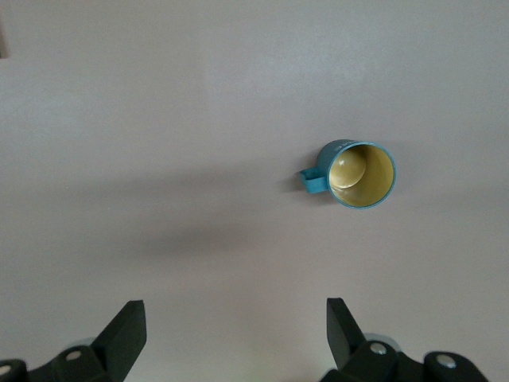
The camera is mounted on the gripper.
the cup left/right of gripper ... Right
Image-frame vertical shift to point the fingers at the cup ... Up
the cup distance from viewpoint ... 18 inches
